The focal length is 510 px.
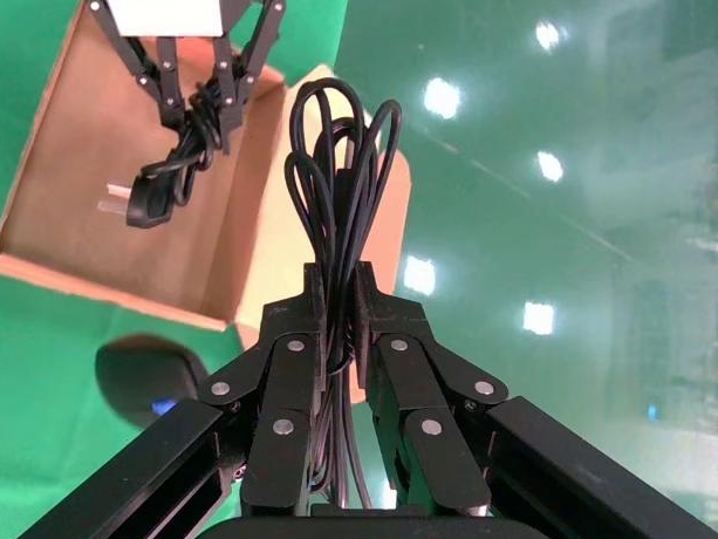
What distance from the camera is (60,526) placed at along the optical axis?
0.066 m

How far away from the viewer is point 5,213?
331 millimetres

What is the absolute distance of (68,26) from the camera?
1.234ft

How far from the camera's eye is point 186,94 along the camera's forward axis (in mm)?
431

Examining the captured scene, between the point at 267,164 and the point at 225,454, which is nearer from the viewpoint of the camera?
the point at 225,454

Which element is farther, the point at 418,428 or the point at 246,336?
the point at 246,336

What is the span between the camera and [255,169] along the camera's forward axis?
0.442 meters

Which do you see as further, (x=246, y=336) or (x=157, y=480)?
(x=246, y=336)

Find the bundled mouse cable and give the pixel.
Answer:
(341, 166)

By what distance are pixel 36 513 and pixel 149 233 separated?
22.5 cm

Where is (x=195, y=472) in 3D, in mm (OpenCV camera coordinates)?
(-29, 36, 87)

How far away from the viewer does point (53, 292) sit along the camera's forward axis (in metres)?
0.362

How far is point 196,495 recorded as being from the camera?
8.8 cm

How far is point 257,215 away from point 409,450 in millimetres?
357

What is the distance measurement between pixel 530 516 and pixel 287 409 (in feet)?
0.153

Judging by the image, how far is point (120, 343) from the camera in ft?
1.281

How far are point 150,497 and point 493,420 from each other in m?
0.061

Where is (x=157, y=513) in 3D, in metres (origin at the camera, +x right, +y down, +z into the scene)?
(-0.032, 0.039, 0.078)
